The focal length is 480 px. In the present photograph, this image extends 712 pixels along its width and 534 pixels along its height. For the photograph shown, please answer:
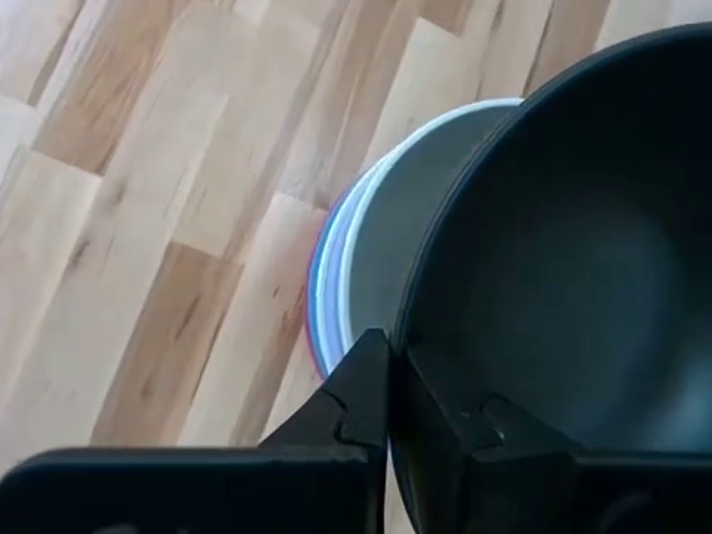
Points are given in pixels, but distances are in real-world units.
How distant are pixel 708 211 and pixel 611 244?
3.0 cm

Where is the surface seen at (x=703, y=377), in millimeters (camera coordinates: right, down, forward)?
(108, 34, 147)

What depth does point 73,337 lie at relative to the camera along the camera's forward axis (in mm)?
256

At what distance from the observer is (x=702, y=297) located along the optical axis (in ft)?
0.48

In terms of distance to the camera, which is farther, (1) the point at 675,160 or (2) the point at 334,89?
(2) the point at 334,89

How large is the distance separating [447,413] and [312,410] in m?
0.02

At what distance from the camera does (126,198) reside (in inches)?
10.49

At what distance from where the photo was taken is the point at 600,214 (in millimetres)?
137

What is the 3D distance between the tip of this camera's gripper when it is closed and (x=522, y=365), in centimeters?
4.9

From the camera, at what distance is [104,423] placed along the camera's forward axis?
0.26 metres

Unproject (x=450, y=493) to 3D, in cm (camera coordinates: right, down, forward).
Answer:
(1.3, 3.0, 6.4)

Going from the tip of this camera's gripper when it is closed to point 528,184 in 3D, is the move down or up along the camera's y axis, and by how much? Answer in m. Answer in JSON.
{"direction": "up", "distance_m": 0.042}

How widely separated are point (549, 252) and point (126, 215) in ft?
0.74

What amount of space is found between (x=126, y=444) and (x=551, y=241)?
24.4 centimetres

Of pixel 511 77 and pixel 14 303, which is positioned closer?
pixel 14 303

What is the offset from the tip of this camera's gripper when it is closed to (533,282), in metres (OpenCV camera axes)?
(0.040, -0.016, 0.027)

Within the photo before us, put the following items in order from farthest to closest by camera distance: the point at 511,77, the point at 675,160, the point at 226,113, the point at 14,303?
the point at 511,77 > the point at 226,113 > the point at 14,303 > the point at 675,160

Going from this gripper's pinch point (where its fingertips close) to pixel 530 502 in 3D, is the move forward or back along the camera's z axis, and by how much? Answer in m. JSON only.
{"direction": "back", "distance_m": 0.069}

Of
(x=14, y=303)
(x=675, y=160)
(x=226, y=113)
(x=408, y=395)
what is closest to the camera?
(x=408, y=395)

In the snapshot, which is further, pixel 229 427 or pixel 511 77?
pixel 511 77

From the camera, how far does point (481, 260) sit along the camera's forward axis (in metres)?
0.13

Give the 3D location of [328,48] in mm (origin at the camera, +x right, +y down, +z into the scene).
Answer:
(-17, -138, 303)

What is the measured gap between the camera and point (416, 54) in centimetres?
32.0

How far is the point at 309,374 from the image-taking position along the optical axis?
292 millimetres

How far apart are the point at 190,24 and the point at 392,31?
12.6 centimetres

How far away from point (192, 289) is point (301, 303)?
6.4 cm

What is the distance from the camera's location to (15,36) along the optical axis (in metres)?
0.25
